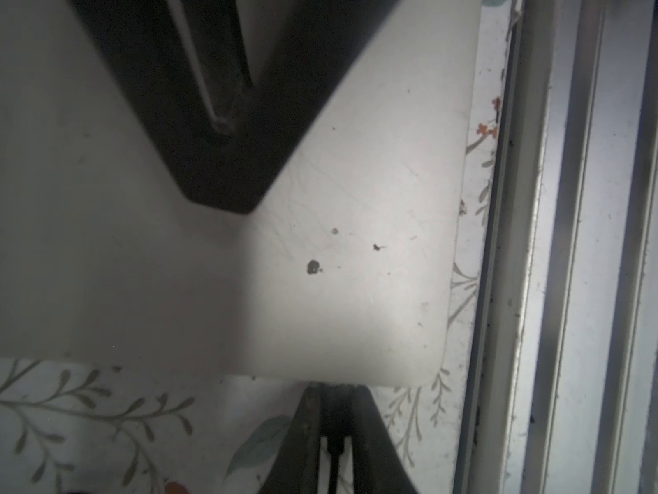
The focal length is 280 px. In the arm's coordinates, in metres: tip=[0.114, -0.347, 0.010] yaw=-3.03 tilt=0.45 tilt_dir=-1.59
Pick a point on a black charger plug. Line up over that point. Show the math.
Black charger plug: at (334, 445)
Going straight down, the gripper lands at: (345, 401)
Error right in the picture ≈ -0.004 m
Error up in the picture ≈ 0.006 m (measured in the arm's xy plane; from this camera angle, the point appears below the landing spot)
Picture right, in the arm's axes = (cos(yaw), sin(yaw)) = (cos(-3.03), sin(-3.03)) = (-0.994, -0.111)
Picture up, in the arm's axes = (-sin(yaw), cos(yaw)) = (0.111, -0.994)
Move = error right × picture right + error up × picture up = -0.004 × (-0.994, -0.111) + 0.006 × (0.111, -0.994) = (0.005, -0.006) m
Target = tip + move = (0.114, -0.347) + (0.005, -0.006) = (0.119, -0.353) m
Distance to move = √(0.005² + (-0.006)²) = 0.008 m
Lined up before moving (within 0.02 m)? 0.008 < 0.02, so yes
